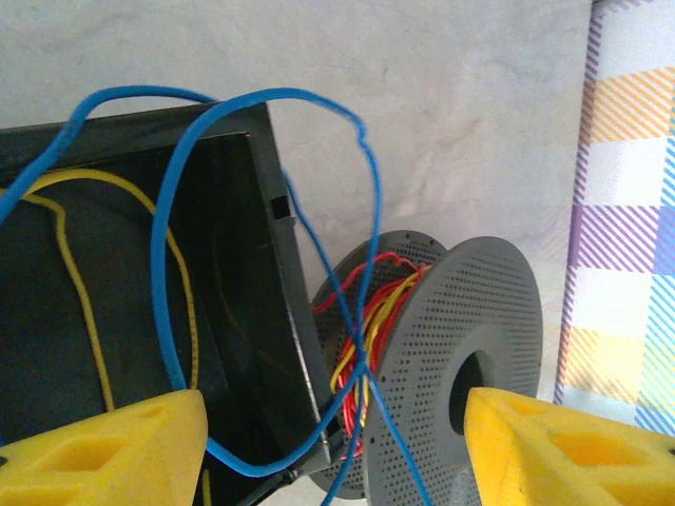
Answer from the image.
Query: How far does the grey perforated spool at (x=475, y=316) sit from the point at (x=271, y=450)? Reply in plain English.
Result: Somewhere around 13.9 centimetres.
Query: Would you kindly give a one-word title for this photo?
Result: Cables
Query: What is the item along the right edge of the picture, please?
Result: It appears to be a piece of cloth with a colourful checked pattern.
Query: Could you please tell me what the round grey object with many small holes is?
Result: It is a spool with red and yellow wire or cord wound around it.
